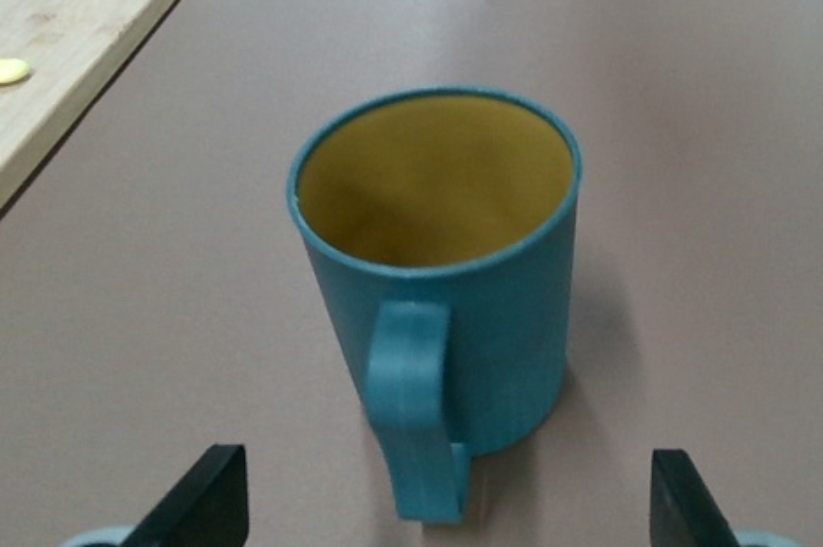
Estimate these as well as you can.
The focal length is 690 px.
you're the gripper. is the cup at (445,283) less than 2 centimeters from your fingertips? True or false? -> False
